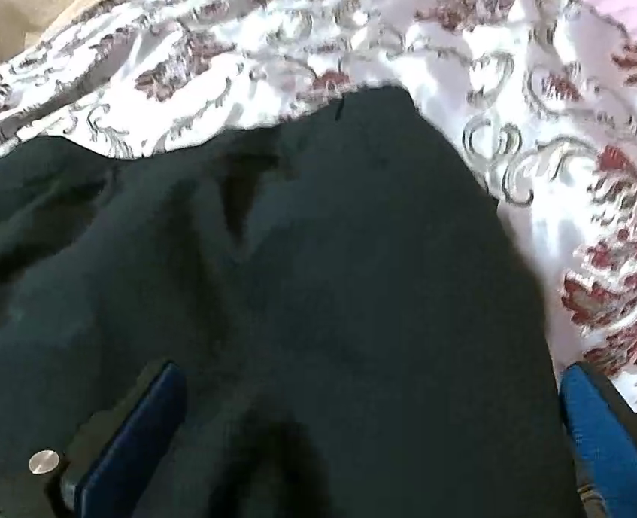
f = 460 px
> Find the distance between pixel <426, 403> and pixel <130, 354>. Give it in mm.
Roughly 94 mm
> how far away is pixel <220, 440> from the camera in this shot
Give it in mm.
Roughly 124 mm
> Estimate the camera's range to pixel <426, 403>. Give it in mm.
Roughly 113 mm
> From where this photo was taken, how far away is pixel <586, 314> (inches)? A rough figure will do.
Roughly 8 in
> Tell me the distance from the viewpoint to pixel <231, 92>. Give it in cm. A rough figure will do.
Roughly 46 cm
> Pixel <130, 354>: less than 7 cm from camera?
No
